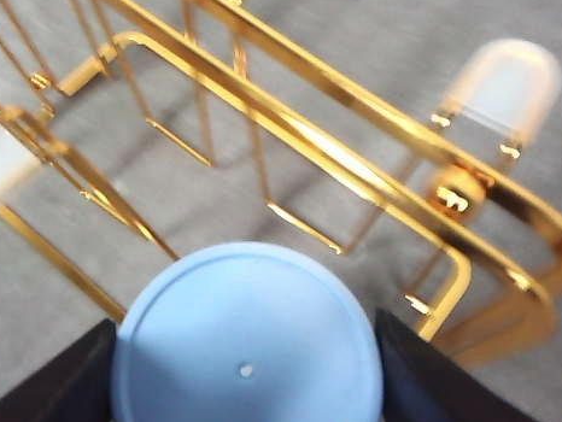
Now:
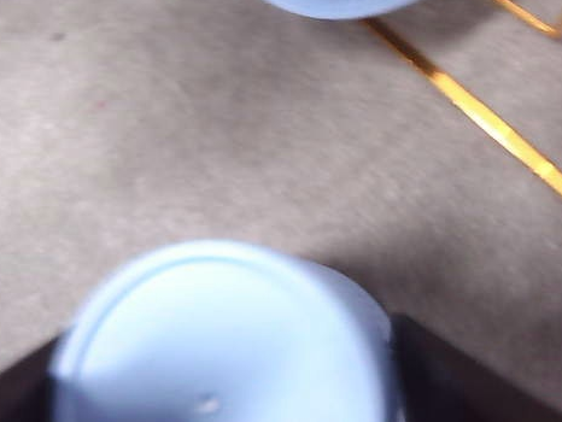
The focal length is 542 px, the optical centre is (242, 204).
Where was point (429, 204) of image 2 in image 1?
hidden
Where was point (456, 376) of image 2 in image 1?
on the gripper
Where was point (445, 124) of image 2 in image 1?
[80, 310]
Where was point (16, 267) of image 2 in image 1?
out of view
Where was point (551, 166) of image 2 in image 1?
hidden
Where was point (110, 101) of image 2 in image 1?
out of view
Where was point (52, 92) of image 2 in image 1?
out of view
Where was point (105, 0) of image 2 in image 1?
out of view
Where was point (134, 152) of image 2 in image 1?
out of view
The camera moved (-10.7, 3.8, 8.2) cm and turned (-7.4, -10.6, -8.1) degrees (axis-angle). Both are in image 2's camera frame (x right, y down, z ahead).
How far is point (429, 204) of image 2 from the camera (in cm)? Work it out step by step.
Match in image 1: hidden, so can't triangulate
Estimated depth ≈ 19.3 cm
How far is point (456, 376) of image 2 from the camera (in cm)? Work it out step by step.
Match in image 1: it moves with the camera, so can't triangulate
Estimated depth ≈ 9.2 cm
